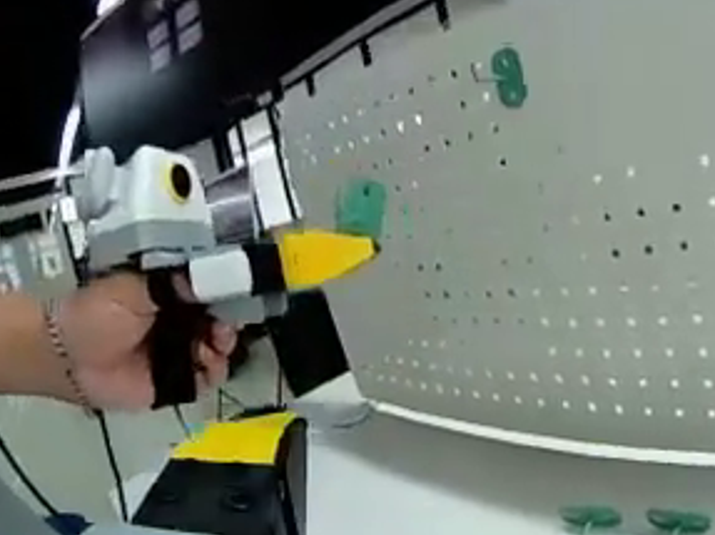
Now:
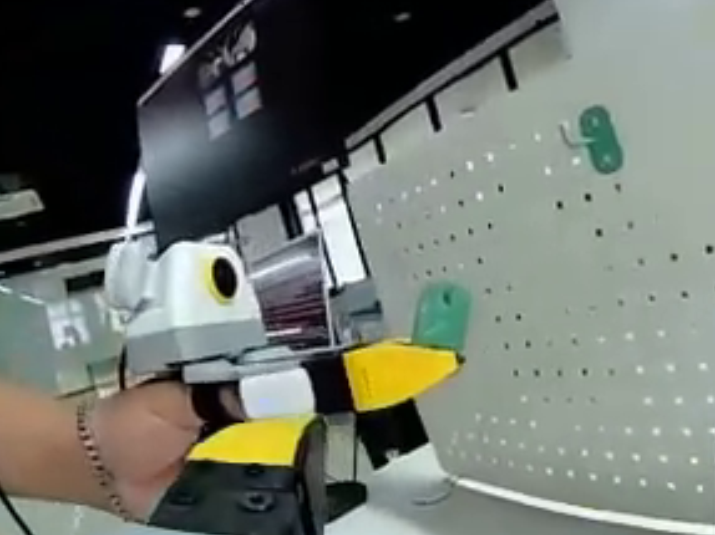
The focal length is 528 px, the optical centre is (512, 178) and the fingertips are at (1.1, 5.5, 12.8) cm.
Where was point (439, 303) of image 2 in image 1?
[359, 195]
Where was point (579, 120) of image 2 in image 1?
[491, 59]
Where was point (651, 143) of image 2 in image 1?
[559, 84]
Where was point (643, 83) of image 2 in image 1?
[560, 30]
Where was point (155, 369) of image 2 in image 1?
[116, 262]
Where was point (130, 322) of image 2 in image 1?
[96, 223]
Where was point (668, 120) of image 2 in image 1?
[582, 64]
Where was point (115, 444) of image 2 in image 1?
[78, 330]
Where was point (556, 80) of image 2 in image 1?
[475, 23]
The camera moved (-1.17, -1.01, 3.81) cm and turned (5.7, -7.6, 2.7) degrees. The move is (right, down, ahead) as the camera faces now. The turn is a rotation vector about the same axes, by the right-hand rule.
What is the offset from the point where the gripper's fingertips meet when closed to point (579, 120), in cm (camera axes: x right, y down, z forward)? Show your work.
Same point in image 1: (491, 59)
Lens distortion: small
Without the rotation = (491, 59) rotated by (-5.7, 7.6, -2.7) degrees = (557, 112)
Shift in x = 557 - 579 = -22 px
Pixels from centre = 557 - 512 = 45 px
Depth = (focal length * move right - pixels from centre * move ahead) / shift = (528 * (-1.17) - 45 * 3.81) / (-22) = (-617.76 - 171.45) / (-22) = -789.21 / (-22) = 35.9 cm
Right of the camera = (x - centre x) * depth / focal length = (579 - 512) * 35.9 / 528 = 4.6 cm
Down from the camera = (y - centre y) * depth / focal length = (120 - 178) * 35.9 / 528 = -3.9 cm
Offset = (right, down, depth) - fingertips = (4.6, -3.9, 35.9) - (1.1, 5.5, 12.8) = (3.5, -9.4, 23.1) cm
Would the fingertips close on that exact spot? no
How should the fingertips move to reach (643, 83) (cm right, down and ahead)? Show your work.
Same point in image 1: (560, 30)
Lens distortion: too large to triangulate
Depth by eye ~ 31.7 cm
Right of the camera ~ 8.2 cm
Down from the camera ~ -5.9 cm
Offset = (right, down, depth) - fingertips = (8.2, -5.9, 31.7) - (1.1, 5.5, 12.8) = (7.1, -11.4, 18.9) cm
Would the fingertips close on that exact spot? no
